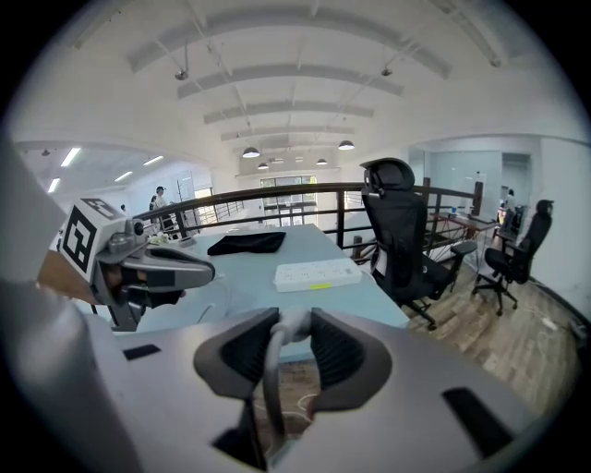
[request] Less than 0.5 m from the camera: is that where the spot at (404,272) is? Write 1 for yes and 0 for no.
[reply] 0
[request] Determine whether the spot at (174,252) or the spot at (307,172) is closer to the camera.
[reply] The spot at (174,252)
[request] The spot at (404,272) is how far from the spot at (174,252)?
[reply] 0.97 m
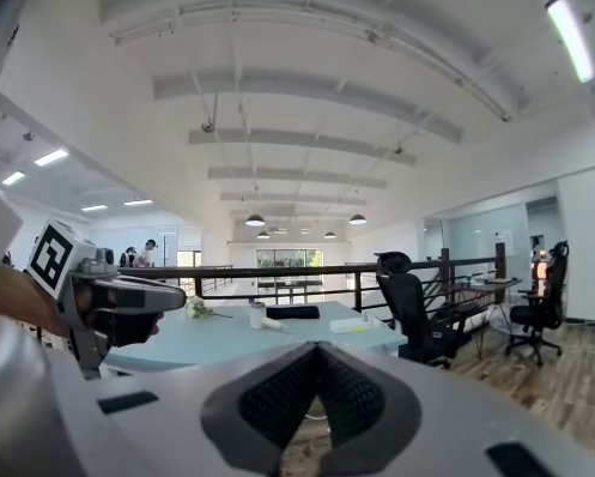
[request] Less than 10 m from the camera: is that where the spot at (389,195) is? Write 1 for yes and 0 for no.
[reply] 1
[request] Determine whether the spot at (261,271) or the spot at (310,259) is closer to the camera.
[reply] The spot at (261,271)
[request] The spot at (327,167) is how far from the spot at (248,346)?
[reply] 5.10 m
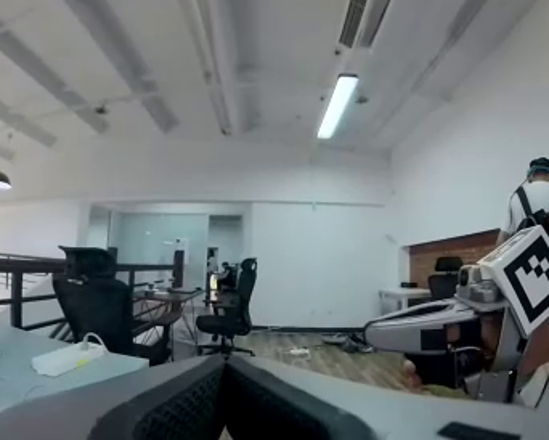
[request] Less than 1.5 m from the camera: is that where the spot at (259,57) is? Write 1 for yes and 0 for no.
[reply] 0
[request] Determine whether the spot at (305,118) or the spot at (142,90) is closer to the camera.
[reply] The spot at (142,90)
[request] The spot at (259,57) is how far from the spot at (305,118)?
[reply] 1.43 m
